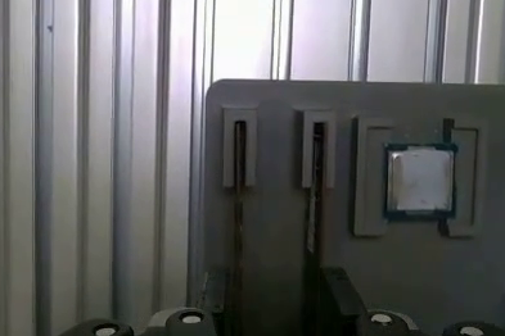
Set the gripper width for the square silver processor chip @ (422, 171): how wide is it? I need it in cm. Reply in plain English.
Looks like 3.2 centimetres.
